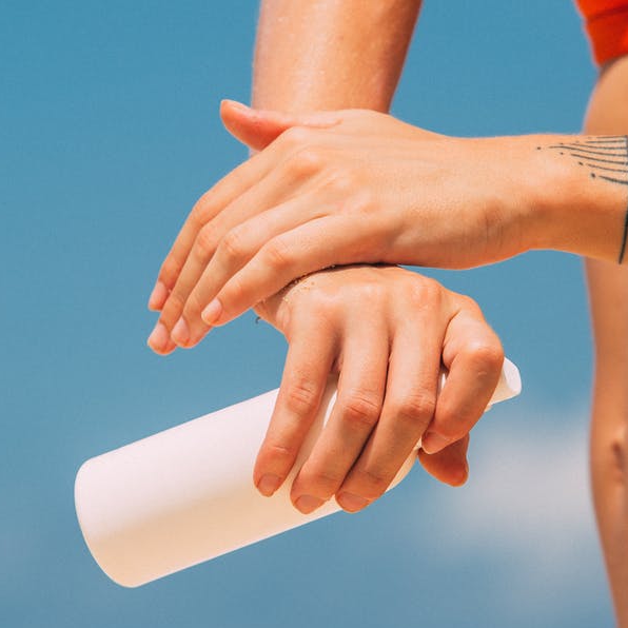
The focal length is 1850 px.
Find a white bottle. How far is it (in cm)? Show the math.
Pixel: (198, 490)
Edge pixels: (84, 532), (516, 372)
Apparent size = √((516 - 84)² + (532 - 372)²) = 461 px
Physical size ≈ 18.5 cm
Depth = focal length × physical size / apparent size = 1850 × 18.5 / 461 = 74.2 cm
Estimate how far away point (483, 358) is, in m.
0.693
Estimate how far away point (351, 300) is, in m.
0.717
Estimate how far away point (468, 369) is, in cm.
69.3
